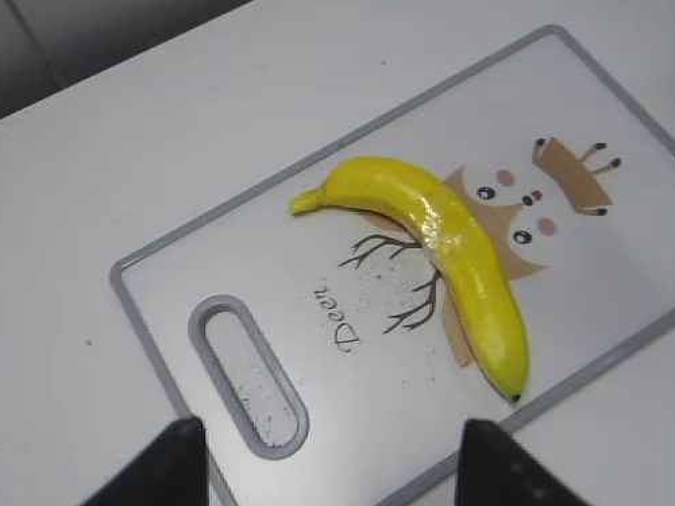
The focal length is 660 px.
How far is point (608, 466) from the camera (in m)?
0.382
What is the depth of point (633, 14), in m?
0.491
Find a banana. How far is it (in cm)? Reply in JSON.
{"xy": [451, 253], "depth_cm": 39.4}
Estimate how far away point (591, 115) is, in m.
0.459
